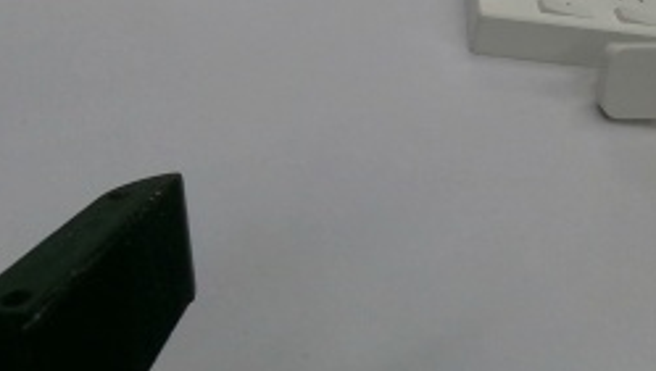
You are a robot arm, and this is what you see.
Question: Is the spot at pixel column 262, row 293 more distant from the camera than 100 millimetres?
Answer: yes

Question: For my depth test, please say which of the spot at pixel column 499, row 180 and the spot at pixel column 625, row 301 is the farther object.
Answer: spot at pixel column 499, row 180

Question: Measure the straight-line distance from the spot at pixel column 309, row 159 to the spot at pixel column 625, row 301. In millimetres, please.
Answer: 134

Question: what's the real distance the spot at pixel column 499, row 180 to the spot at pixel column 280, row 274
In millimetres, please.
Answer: 101

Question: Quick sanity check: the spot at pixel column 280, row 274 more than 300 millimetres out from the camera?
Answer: no

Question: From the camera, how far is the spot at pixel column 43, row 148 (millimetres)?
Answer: 246

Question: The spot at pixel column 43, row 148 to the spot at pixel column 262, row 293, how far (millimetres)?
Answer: 118

